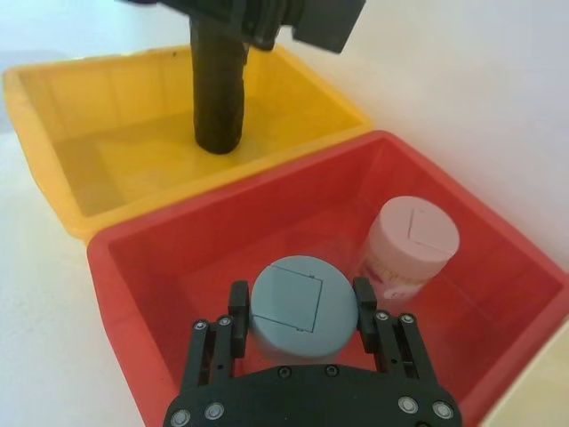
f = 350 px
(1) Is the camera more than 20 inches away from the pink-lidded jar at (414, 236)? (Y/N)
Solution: N
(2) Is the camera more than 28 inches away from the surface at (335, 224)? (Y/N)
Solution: N
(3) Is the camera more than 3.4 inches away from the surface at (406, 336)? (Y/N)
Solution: Y
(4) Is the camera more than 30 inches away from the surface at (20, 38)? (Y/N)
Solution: N
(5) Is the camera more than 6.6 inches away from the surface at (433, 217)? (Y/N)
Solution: Y
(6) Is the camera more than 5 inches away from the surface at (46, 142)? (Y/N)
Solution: Y
